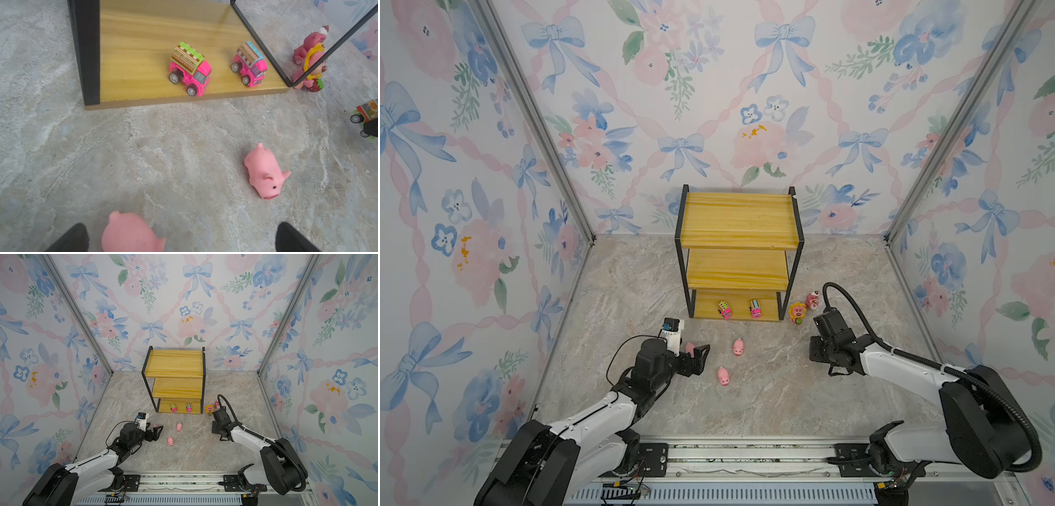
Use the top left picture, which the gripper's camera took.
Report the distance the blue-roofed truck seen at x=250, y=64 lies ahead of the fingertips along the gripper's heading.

Around 19.7 cm to go.

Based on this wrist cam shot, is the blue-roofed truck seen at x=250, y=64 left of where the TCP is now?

no

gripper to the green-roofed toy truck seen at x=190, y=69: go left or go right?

I'm going with right.

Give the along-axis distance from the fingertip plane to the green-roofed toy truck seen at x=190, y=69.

Approximately 14.7 cm.

